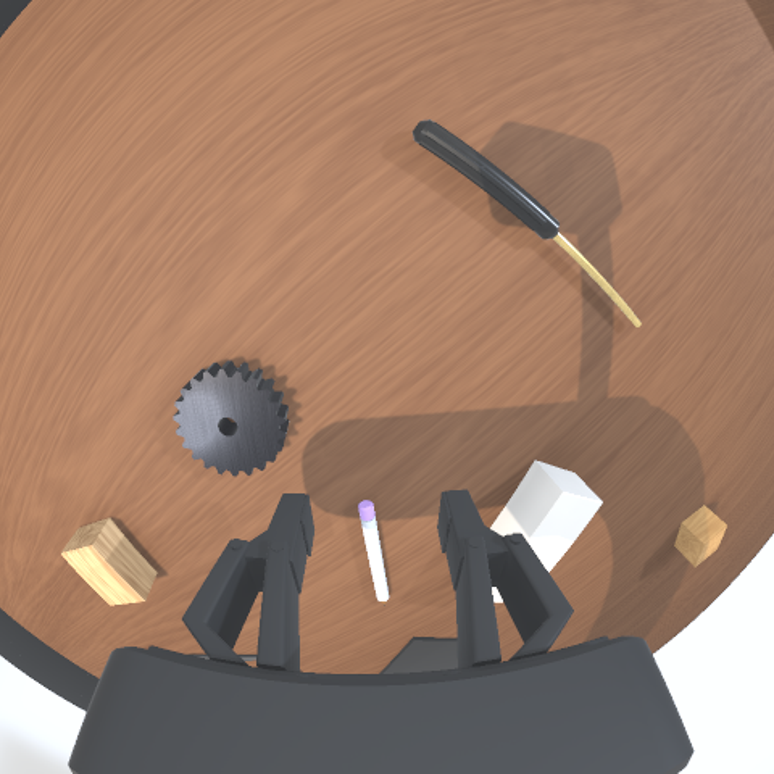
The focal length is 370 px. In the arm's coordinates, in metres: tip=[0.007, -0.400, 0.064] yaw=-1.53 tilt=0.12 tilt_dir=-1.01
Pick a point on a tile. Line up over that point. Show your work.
Tile: at (424, 655)
Where the gripper would land: (366, 462)
Offset right in the picture ≈ 0.044 m
Offset up in the picture ≈ -0.212 m
Picture right, in the arm's axes = (cos(yaw), sin(yaw)) = (cos(-1.53), sin(-1.53)) = (0.041, -0.999)
Picture up, in the arm's axes = (-sin(yaw), cos(yaw)) = (0.999, 0.041)
Move = offset right * picture right + offset up * picture up = 0.044 * (0.041, -0.999) + (-0.212) * (0.999, 0.041) = (-0.210, -0.053) m
New position = tip + move = (0.007, -0.400) + (-0.210, -0.053) = (-0.203, -0.453) m
Length of the move = sqrt((-0.210)^2 + (-0.053)^2) = 0.217 m
Lined up already (within 0.02 m)? 0.217 >= 0.02, so no
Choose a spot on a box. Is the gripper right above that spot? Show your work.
Box: at (547, 511)
Where the gripper would land: (366, 462)
Offset right in the picture ≈ 0.091 m
Offset up in the picture ≈ -0.022 m
Picture right, in the arm's axes = (cos(yaw), sin(yaw)) = (cos(-1.53), sin(-1.53)) = (0.041, -0.999)
Picture up, in the arm's axes = (-sin(yaw), cos(yaw)) = (0.999, 0.041)
Move = offset right * picture right + offset up * picture up = 0.091 * (0.041, -0.999) + (-0.022) * (0.999, 0.041) = (-0.018, -0.092) m
New position = tip + move = (0.007, -0.400) + (-0.018, -0.092) = (-0.011, -0.492) m
Length of the move = sqrt((-0.018)^2 + (-0.092)^2) = 0.094 m
Lined up (within 0.02 m)? 0.094 >= 0.02, so no
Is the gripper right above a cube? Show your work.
Cube: at (700, 536)
Where the gripper would land: (366, 462)
Offset right in the picture ≈ 0.315 m
Offset up in the picture ≈ -0.121 m
Picture right, in the arm's axes = (cos(yaw), sin(yaw)) = (cos(-1.53), sin(-1.53)) = (0.041, -0.999)
Picture up, in the arm's axes = (-sin(yaw), cos(yaw)) = (0.999, 0.041)
Move = offset right * picture right + offset up * picture up = 0.315 * (0.041, -0.999) + (-0.121) * (0.999, 0.041) = (-0.108, -0.320) m
New position = tip + move = (0.007, -0.400) + (-0.108, -0.320) = (-0.101, -0.720) m
Length of the move = sqrt((-0.108)^2 + (-0.320)^2) = 0.338 m
Lined up (within 0.02 m)? 0.338 >= 0.02, so no
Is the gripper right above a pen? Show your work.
Pen: at (373, 549)
Where the gripper would land: (366, 462)
Offset right in the picture ≈ 0.002 m
Offset up in the picture ≈ -0.054 m
Picture right, in the arm's axes = (cos(yaw), sin(yaw)) = (cos(-1.53), sin(-1.53)) = (0.041, -0.999)
Picture up, in the arm's axes = (-sin(yaw), cos(yaw)) = (0.999, 0.041)
Move = offset right * picture right + offset up * picture up = 0.002 * (0.041, -0.999) + (-0.054) * (0.999, 0.041) = (-0.054, -0.004) m
New position = tip + move = (0.007, -0.400) + (-0.054, -0.004) = (-0.047, -0.404) m
Length of the move = sqrt((-0.054)^2 + (-0.004)^2) = 0.054 m
Lined up (within 0.02 m)? 0.054 >= 0.02, so no
